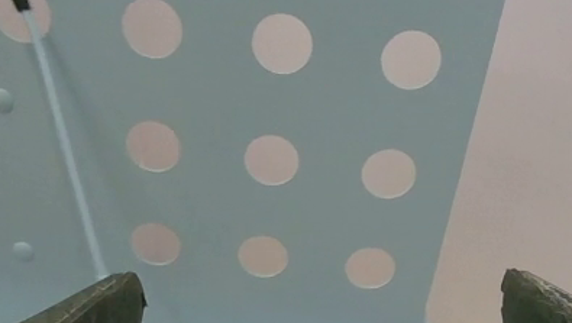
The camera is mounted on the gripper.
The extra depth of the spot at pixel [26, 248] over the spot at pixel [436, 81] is 0.048 m.
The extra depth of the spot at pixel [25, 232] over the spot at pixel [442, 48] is 0.049 m.
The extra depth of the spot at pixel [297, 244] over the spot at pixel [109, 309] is 0.118 m.
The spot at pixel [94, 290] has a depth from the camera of 0.127 m.
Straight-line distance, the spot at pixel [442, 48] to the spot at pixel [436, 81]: 0.011 m.
